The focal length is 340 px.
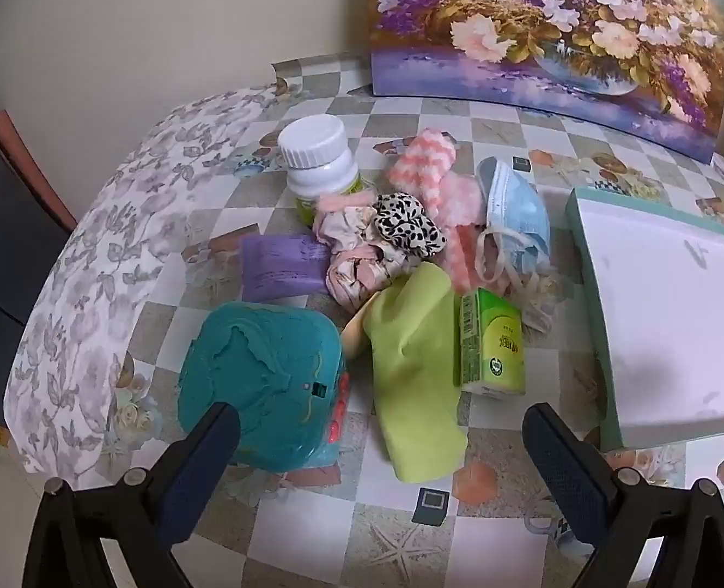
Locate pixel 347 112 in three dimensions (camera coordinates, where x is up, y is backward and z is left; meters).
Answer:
(0.253, -0.417, 0.023)

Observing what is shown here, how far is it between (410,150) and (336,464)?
256 millimetres

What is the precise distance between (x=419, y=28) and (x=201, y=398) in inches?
19.00

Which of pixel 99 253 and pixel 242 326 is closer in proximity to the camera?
pixel 242 326

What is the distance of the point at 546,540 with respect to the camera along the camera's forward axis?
0.491 feet

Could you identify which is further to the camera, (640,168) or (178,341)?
(640,168)

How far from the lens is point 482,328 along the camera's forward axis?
19.1 cm

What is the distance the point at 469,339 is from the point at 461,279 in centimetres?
5.4

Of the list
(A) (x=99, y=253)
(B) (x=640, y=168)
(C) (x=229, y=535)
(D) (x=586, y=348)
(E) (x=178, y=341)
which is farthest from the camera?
(A) (x=99, y=253)

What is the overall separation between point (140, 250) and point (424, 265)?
33.7cm

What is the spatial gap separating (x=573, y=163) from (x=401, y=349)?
0.328 metres

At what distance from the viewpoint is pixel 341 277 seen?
0.239 meters

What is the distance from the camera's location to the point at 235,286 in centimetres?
28.9

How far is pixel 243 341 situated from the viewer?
0.158 metres

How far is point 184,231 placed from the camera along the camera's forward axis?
0.342 meters

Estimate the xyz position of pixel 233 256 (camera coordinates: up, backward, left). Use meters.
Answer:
(0.037, -0.307, 0.124)

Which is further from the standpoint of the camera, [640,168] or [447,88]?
[447,88]

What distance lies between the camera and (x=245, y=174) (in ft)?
1.231

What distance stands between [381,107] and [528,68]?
8.60 inches

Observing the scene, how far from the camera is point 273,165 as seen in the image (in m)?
0.374

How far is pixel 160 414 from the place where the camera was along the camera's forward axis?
0.235 meters

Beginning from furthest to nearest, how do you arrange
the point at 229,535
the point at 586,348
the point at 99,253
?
the point at 99,253
the point at 586,348
the point at 229,535

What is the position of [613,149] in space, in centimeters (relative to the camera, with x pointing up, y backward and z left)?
(20.2, -32.4, -33.4)
